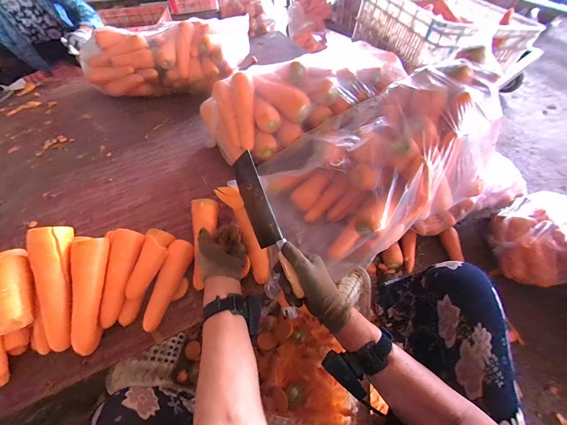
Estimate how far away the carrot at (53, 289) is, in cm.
46.6
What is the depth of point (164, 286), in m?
0.490
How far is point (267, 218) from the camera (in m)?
0.459
